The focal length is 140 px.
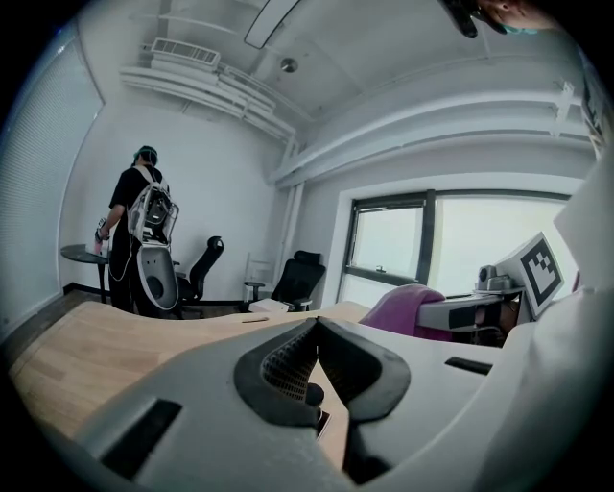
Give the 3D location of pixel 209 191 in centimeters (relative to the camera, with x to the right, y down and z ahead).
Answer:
(-135.2, -71.9, 161.0)

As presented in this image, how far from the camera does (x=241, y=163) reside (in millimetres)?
1829

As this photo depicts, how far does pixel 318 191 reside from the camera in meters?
1.908

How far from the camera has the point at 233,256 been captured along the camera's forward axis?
1888 millimetres

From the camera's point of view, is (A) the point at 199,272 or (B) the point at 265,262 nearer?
(A) the point at 199,272

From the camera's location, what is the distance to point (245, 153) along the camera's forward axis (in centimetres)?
183.9

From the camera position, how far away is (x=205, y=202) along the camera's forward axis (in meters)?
1.597

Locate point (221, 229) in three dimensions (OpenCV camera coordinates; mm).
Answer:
(-1226, -231, 1755)

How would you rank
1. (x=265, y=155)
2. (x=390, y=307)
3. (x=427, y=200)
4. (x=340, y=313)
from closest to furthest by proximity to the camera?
(x=390, y=307) → (x=340, y=313) → (x=427, y=200) → (x=265, y=155)

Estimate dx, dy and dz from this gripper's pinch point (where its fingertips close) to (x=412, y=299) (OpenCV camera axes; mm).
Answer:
(102, 5, 28)

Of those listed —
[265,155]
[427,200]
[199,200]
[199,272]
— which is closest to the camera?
[427,200]

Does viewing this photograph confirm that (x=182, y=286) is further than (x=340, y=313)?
Yes

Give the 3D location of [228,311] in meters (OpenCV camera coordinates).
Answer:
(-1.133, 0.885, 1.710)

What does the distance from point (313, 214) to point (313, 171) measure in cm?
56.1

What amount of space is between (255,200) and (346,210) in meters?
1.326

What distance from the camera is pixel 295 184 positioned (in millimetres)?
1963

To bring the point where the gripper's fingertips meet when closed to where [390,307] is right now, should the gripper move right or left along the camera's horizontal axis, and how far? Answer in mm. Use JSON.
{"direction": "right", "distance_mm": 87}

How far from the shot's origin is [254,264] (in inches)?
81.34

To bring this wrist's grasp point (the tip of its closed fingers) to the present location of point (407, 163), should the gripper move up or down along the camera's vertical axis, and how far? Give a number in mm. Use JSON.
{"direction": "up", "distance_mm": 785}

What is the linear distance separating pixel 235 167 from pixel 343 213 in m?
1.651

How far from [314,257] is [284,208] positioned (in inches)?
43.27

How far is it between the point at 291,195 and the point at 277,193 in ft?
1.135

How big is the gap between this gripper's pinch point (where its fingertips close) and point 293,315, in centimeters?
59.4

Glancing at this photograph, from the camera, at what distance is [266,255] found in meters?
2.194

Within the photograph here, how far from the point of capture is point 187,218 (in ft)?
4.811

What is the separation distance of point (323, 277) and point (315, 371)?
129.7 centimetres

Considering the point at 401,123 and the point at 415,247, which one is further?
the point at 415,247
